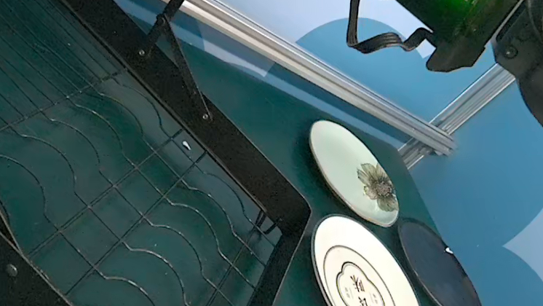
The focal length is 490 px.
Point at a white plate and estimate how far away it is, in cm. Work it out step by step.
Position in the image: (359, 181)
Endpoints: (313, 125), (393, 221)
Apparent span = √((393 − 313)² + (221 − 125)²) = 125 px
True span ≈ 19.3 cm
Depth = focal length × true span ÷ apparent span = 490 × 19.3 ÷ 125 = 75.7 cm
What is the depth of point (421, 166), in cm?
108.5
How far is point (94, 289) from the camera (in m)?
0.37
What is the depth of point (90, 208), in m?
0.41
